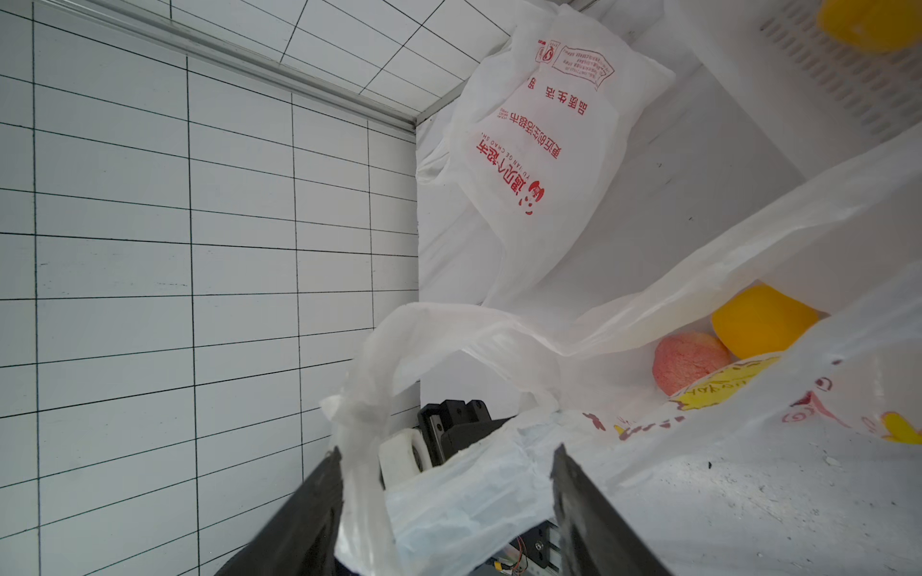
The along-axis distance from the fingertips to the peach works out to 19.5 centimeters.
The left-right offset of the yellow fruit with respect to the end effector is 27.0 centimeters right.
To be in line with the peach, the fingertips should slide 24.1 centimeters right.
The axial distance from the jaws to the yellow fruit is 17.3 centimeters.
